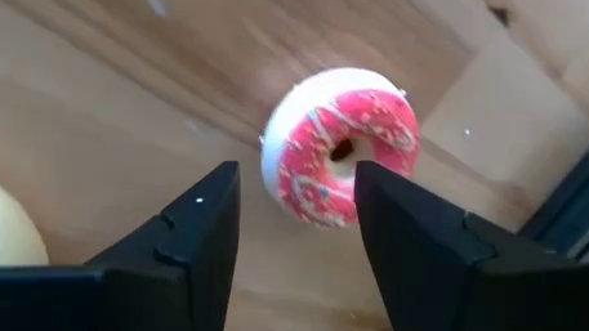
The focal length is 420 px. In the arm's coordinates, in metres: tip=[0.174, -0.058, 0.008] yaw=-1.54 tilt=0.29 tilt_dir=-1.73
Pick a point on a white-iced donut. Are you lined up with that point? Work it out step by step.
White-iced donut: at (289, 122)
Going straight down, the gripper lands at: (299, 166)
Gap right in the image ~ -0.001 m
Gap up in the image ~ 0.010 m
Image right, in the arm's axes = (cos(yaw), sin(yaw)) = (cos(-1.54), sin(-1.54)) = (0.031, -1.000)
Image up, in the arm's axes = (-sin(yaw), cos(yaw)) = (1.000, 0.031)
Move = gap right * image right + gap up * image up = -0.001 * (0.031, -1.000) + 0.010 * (1.000, 0.031) = (0.010, 0.001) m
Target = tip + move = (0.174, -0.058) + (0.010, 0.001) = (0.184, -0.057) m
Length of the move = sqrt(0.010**2 + 0.001**2) = 0.010 m
Lined up (within 0.02 m)? 0.010 < 0.02, so yes
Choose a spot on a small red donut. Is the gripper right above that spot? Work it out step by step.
Small red donut: at (342, 162)
Going straight down, the gripper lands at: (299, 166)
Gap right in the image ~ 0.017 m
Gap up in the image ~ -0.007 m
Image right, in the arm's axes = (cos(yaw), sin(yaw)) = (cos(-1.54), sin(-1.54)) = (0.031, -1.000)
Image up, in the arm's axes = (-sin(yaw), cos(yaw)) = (1.000, 0.031)
Move = gap right * image right + gap up * image up = 0.017 * (0.031, -1.000) + (-0.007) * (1.000, 0.031) = (-0.006, -0.017) m
Target = tip + move = (0.174, -0.058) + (-0.006, -0.017) = (0.168, -0.075) m
Length of the move = sqrt((-0.006)**2 + (-0.017)**2) = 0.018 m
Lined up (within 0.02 m)? 0.018 < 0.02, so yes
